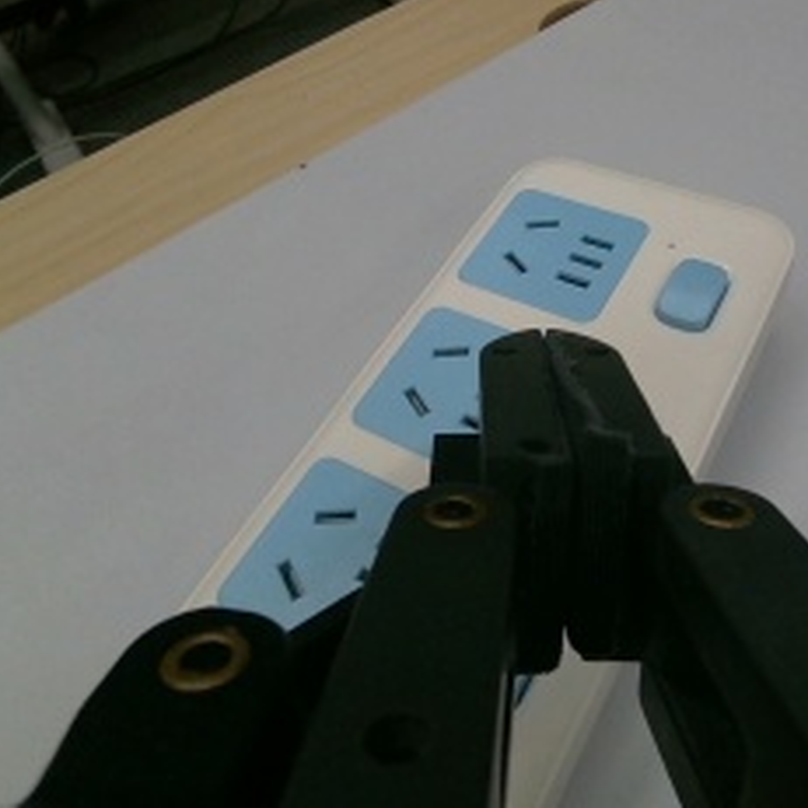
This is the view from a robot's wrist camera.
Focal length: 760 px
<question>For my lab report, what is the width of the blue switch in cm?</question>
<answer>1.2</answer>
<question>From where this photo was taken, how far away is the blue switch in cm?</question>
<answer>16.2</answer>
